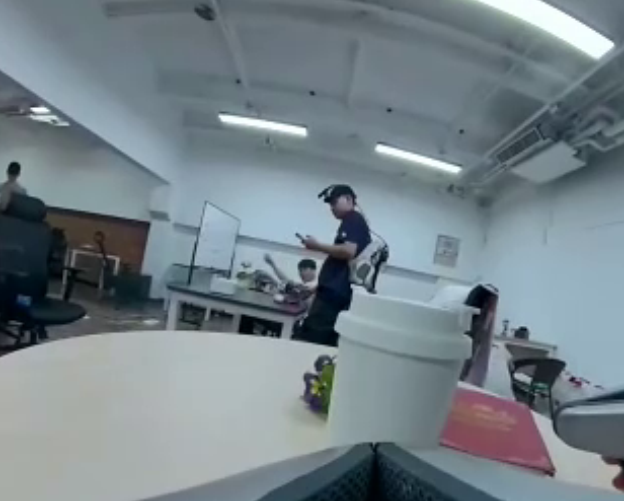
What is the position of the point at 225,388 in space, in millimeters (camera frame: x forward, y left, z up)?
(484, 151, -226)

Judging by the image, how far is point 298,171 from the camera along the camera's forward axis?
18.465ft

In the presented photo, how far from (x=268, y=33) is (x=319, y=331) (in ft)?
11.232

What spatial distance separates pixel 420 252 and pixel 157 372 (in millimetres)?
5430

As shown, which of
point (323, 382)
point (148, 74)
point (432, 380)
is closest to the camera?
point (432, 380)

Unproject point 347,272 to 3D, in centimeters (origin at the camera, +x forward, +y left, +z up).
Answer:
(199.0, -22.9, -14.3)

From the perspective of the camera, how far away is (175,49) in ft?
12.403

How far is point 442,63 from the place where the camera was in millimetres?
3072

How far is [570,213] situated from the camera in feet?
10.374

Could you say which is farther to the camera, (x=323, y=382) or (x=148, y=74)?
(x=148, y=74)

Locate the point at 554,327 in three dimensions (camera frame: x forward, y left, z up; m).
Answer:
(2.951, -2.958, -0.885)

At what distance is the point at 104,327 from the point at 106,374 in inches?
140.63

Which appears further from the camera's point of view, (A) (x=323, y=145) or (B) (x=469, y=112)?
(A) (x=323, y=145)

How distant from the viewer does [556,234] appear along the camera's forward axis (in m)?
3.364

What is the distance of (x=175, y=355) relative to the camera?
0.602 m

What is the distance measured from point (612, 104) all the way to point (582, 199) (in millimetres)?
1282

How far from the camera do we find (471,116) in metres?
3.761

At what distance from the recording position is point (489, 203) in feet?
17.845

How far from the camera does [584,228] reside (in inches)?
112.48

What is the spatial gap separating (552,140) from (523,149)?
40.0 centimetres

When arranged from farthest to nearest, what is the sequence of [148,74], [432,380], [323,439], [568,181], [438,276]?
[438,276] > [148,74] > [568,181] > [323,439] > [432,380]

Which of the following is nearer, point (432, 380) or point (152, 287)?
point (432, 380)

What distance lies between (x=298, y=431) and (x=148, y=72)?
523.6 cm
